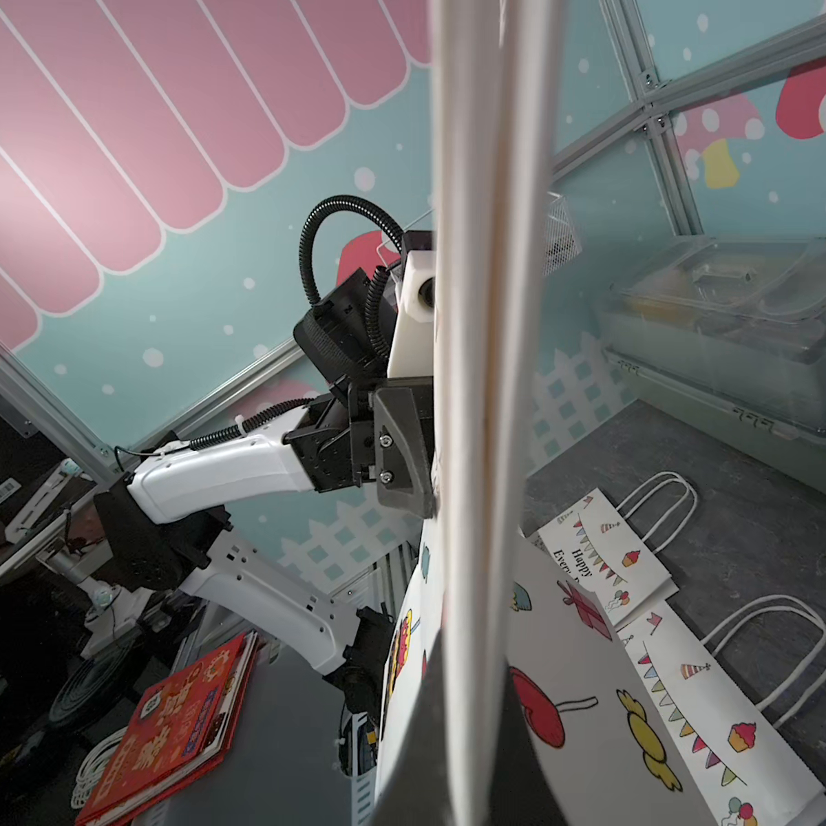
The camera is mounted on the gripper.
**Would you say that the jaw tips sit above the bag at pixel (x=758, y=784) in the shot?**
Yes.

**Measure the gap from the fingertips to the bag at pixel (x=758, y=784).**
Measured at the fingertips, my distance to the bag at pixel (x=758, y=784) is 441 millimetres.

